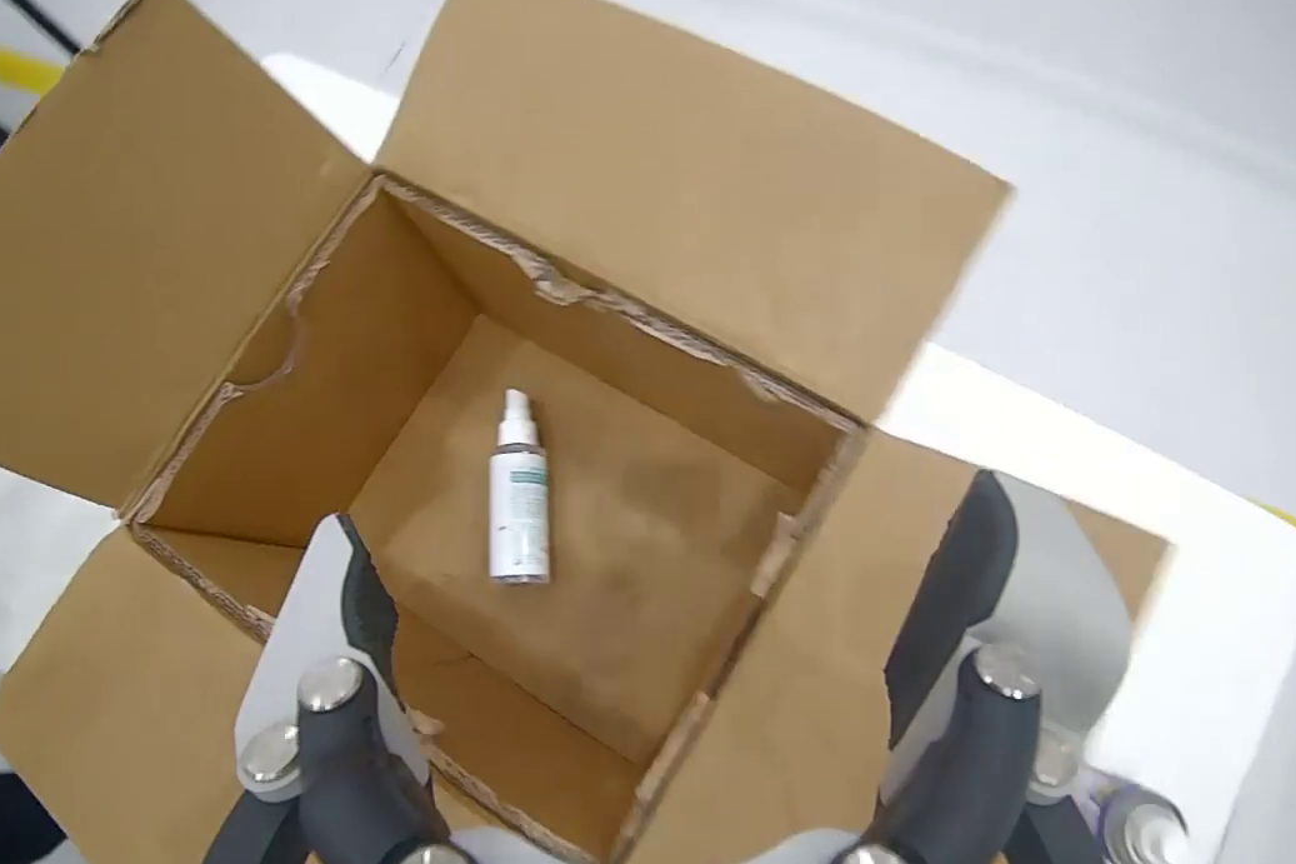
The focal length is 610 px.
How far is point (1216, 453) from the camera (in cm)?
100.5
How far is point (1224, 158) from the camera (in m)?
1.136
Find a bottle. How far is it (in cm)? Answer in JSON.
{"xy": [521, 493], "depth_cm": 39.7}
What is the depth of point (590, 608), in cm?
41.3
